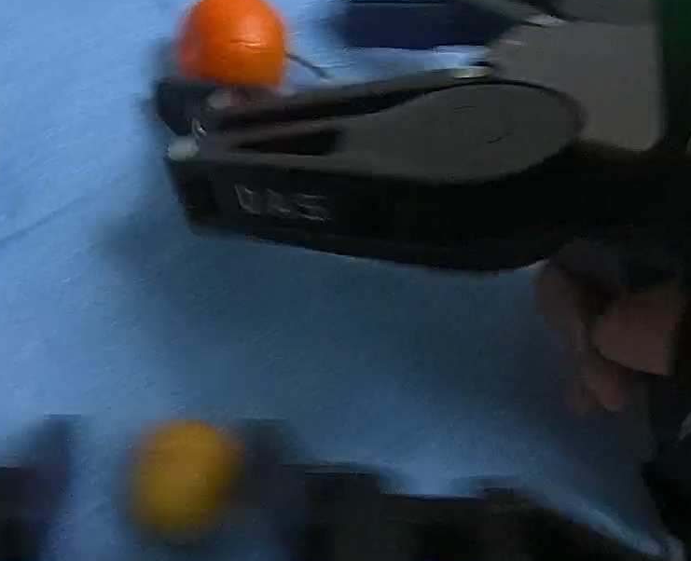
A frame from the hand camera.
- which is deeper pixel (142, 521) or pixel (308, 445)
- Pixel (308, 445) sits farther back.
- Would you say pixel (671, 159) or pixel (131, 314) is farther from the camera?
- Pixel (131, 314) is further away.
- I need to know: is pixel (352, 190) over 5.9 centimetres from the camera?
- yes
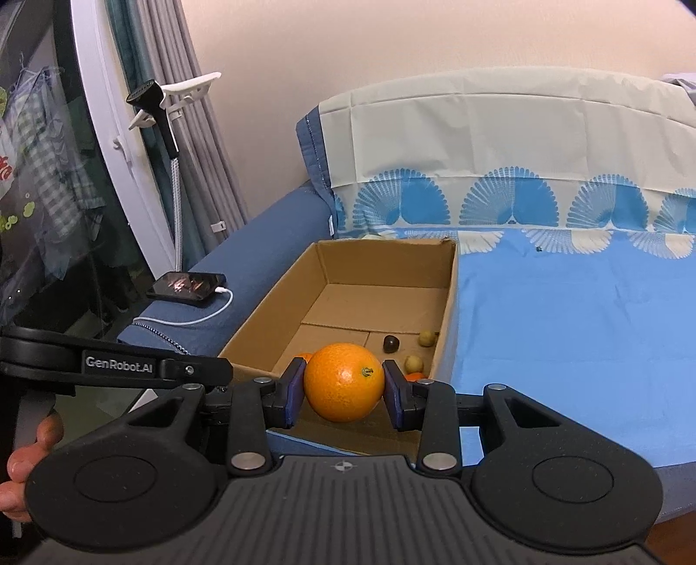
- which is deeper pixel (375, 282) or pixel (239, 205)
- Pixel (239, 205) sits farther back.
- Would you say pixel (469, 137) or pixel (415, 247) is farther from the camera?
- Pixel (469, 137) is further away.
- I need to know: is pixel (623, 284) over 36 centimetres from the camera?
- yes
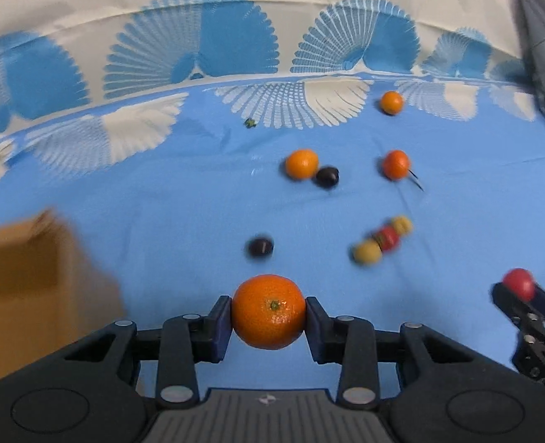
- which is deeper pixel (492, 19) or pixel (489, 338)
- Pixel (492, 19) sits farther back.
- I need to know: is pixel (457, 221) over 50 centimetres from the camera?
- no
